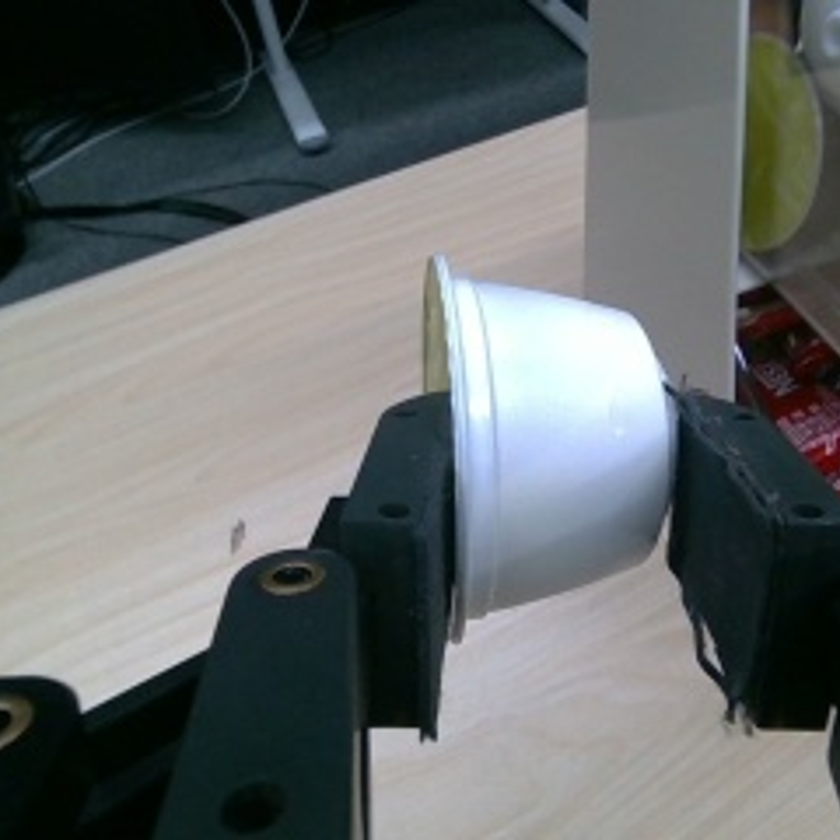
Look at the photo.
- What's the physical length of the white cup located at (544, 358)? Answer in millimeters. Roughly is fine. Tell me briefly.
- Roughly 41 millimetres.
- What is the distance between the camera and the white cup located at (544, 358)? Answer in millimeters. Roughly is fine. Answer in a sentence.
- The camera is 97 millimetres from the white cup located at (544, 358).
